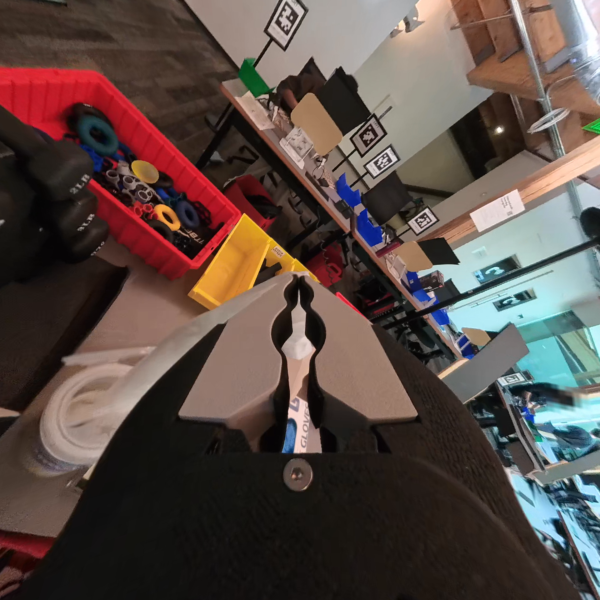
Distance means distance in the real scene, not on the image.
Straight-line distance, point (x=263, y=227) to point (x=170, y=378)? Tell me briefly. About 213 cm, straight-line.
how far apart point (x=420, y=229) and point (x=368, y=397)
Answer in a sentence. It's about 361 cm.
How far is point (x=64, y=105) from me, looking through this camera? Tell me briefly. About 52 cm.
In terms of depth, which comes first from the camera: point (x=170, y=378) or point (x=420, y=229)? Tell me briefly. Point (x=170, y=378), by the look of it.
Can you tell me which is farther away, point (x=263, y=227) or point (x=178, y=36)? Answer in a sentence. I think point (x=178, y=36).
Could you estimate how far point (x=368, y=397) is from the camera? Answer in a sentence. The depth is 7 cm.
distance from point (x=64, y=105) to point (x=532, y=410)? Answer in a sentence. They're about 620 cm apart.
